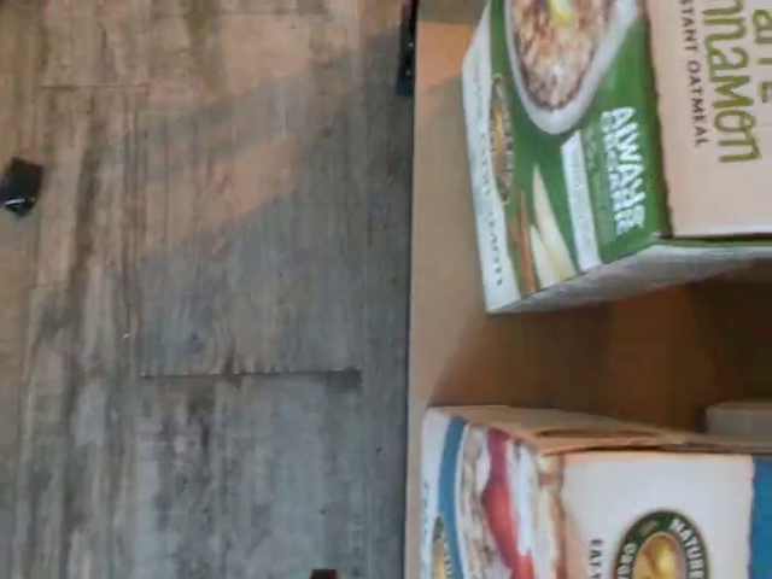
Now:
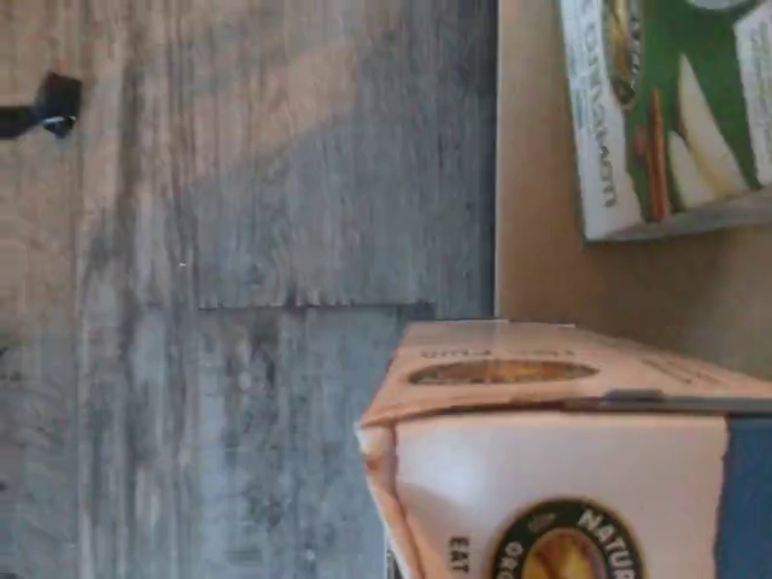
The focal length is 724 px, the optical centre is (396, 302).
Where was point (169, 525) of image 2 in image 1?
out of view
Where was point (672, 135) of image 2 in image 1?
[532, 228]
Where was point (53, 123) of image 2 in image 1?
[15, 204]
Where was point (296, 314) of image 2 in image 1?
[232, 380]
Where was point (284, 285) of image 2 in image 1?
[222, 353]
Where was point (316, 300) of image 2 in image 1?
[252, 368]
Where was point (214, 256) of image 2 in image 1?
[157, 325]
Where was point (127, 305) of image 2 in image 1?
[72, 371]
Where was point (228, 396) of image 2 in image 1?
[163, 459]
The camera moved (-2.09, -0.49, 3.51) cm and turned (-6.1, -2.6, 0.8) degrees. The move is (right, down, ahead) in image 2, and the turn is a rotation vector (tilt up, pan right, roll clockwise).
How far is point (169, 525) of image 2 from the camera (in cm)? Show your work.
In image 1: out of view, so can't triangulate
Depth by eye: about 40.5 cm
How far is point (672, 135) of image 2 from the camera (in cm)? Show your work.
In image 1: (532, 228)
Lens distortion: small
Without the rotation = (532, 228) rotated by (6.1, 2.6, -0.8) degrees = (567, 146)
Shift in x = 567 - 672 = -105 px
Pixels from centre = 567 - 396 = 171 px
Depth = (focal length * move right - pixels from centre * move ahead) / shift = (724 * (-2.09) - 171 * 3.51) / (-105) = (-1513.16 - 600.21) / (-105) = -2113.37 / (-105) = 20.1 cm
